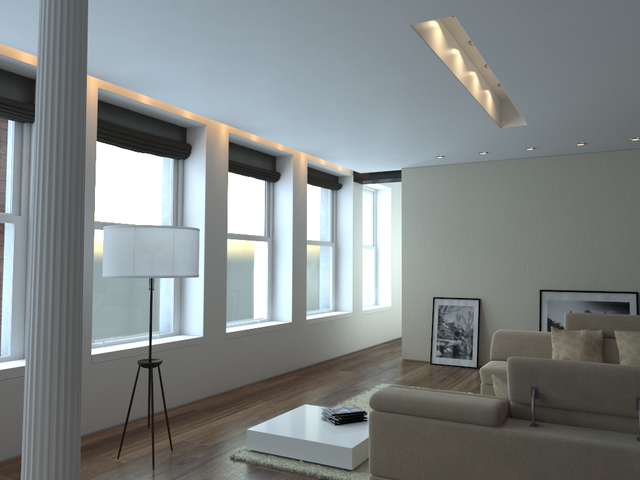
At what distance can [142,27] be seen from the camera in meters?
3.61

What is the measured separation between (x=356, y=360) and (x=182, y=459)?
4679 millimetres

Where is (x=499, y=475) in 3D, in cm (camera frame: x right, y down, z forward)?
(94, 124, 292)

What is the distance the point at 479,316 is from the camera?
8010mm

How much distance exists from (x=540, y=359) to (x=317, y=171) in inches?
248

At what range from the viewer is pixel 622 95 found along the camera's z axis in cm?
500

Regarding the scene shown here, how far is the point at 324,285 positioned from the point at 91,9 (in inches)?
251

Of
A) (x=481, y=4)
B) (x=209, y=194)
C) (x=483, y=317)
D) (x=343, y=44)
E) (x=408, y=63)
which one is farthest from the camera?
(x=483, y=317)

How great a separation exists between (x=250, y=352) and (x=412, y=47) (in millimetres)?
4224

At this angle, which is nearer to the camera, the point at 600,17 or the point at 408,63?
the point at 600,17

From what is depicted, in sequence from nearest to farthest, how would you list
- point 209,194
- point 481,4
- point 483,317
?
point 481,4 → point 209,194 → point 483,317

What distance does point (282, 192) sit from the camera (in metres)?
7.81

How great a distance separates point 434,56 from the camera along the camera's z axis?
4090mm

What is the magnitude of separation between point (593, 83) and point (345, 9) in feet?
8.26

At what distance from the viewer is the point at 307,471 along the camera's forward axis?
3.86 meters

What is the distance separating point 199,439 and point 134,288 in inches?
69.9

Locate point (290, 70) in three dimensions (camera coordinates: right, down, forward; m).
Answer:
(-0.23, -1.34, 4.41)

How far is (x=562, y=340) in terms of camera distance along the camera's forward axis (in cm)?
593

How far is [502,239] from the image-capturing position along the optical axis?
7.96 m

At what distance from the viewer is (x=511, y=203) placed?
7.92 metres

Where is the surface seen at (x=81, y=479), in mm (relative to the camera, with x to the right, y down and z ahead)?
(-1607, 1615, 3735)

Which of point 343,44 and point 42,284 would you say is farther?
point 343,44

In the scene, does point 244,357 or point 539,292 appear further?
point 539,292
